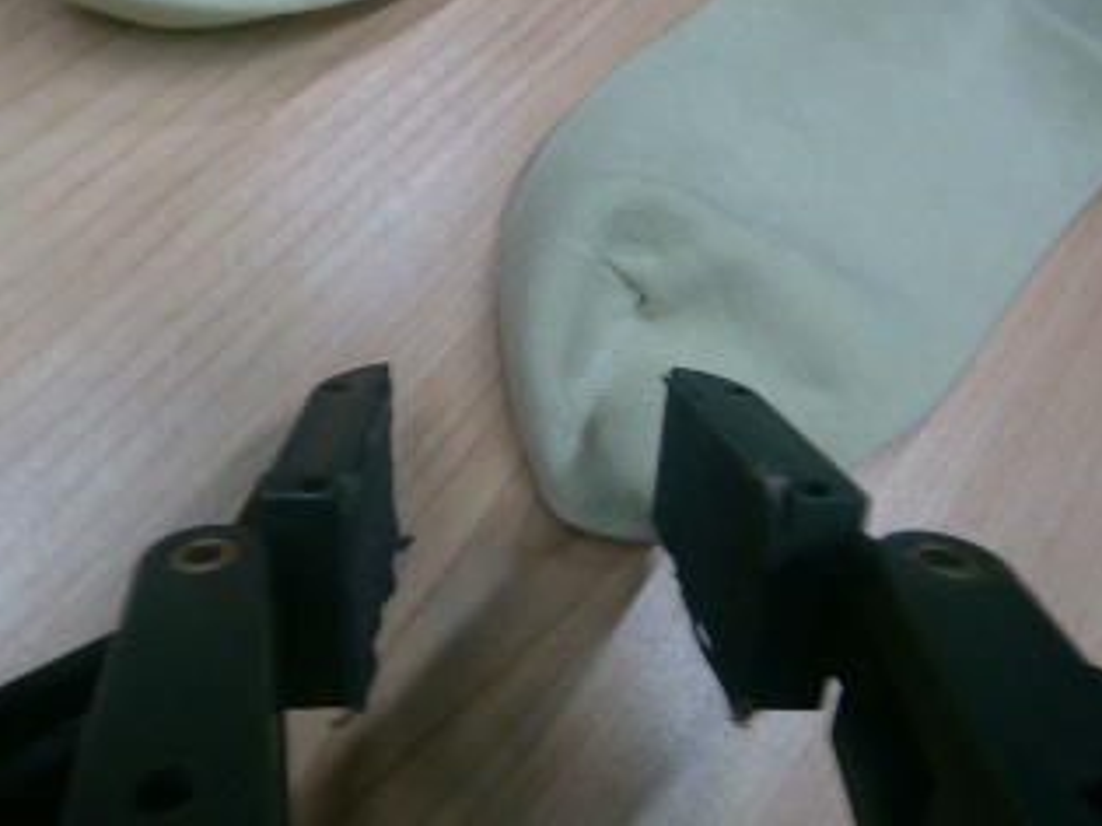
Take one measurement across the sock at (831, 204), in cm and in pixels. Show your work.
True size ≈ 7.8 cm
Edges: (665, 38), (974, 348)
Size in pixels = √((974 - 665)² + (348 - 38)²) = 438 px
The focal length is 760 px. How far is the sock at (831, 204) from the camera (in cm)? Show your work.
Distance = focal length · true size / size in pixels = 760 · 7.8 / 438 = 13.5 cm
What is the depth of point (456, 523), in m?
0.110
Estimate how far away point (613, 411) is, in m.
0.117
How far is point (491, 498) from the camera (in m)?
0.111
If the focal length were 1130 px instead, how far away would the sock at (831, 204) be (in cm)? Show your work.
Distance = focal length · true size / size in pixels = 1130 · 7.8 / 438 = 20.1 cm
